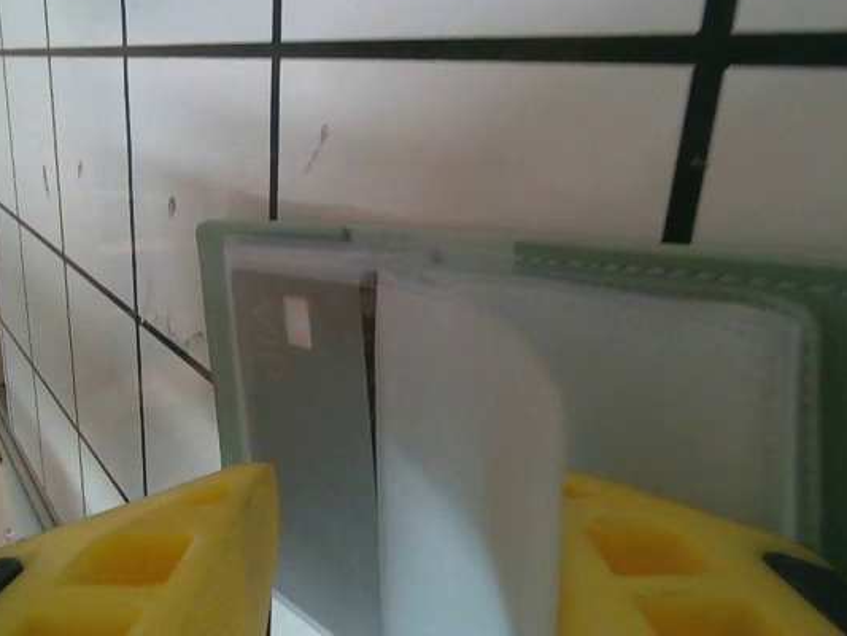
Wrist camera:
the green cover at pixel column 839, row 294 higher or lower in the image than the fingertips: Higher
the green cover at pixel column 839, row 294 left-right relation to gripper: Right
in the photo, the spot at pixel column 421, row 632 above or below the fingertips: Below
